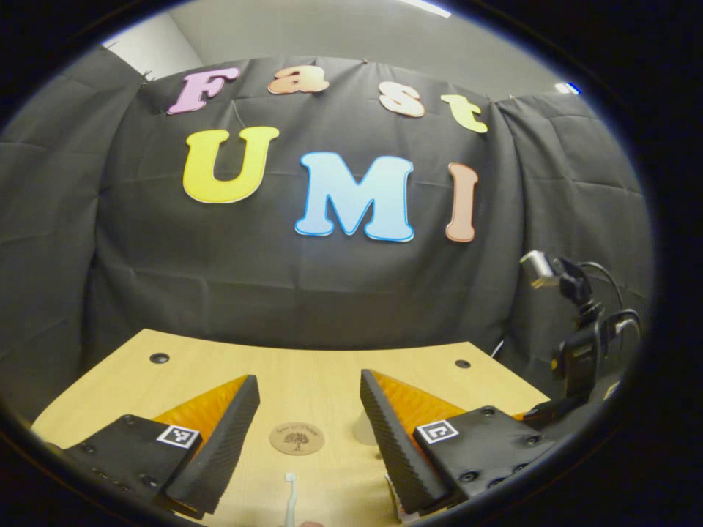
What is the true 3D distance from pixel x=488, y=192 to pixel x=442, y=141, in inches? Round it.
Around 13 in.
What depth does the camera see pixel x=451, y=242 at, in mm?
It's roughly 876 mm from the lens.
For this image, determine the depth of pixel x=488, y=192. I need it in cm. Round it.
About 90 cm from the camera.
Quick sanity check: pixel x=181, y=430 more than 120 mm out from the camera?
no
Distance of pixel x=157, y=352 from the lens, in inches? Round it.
I'd estimate 18 in.
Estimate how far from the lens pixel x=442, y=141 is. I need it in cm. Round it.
It's roughly 83 cm from the lens.
